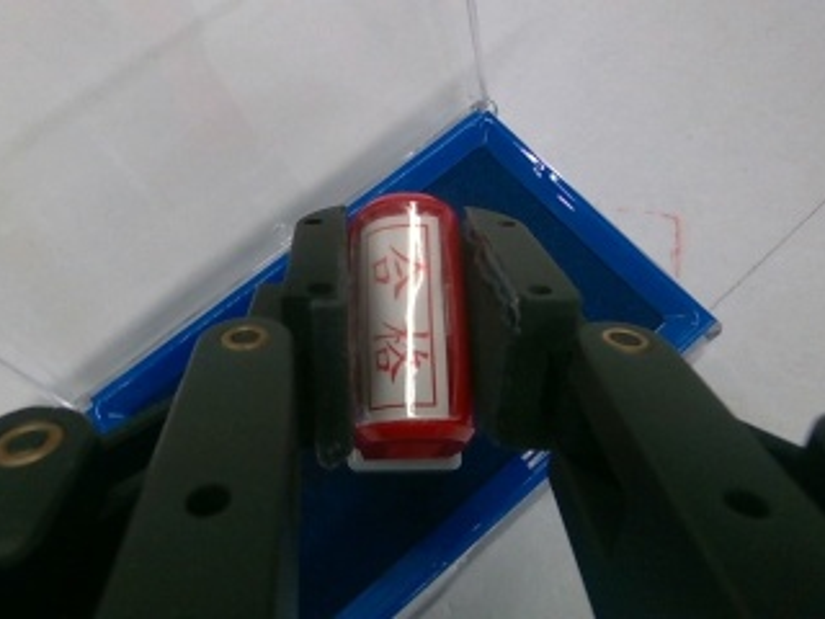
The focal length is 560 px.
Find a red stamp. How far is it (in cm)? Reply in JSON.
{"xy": [408, 334], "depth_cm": 10.0}
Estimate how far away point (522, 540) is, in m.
0.136
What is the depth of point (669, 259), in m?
0.157
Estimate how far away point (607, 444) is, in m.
0.068
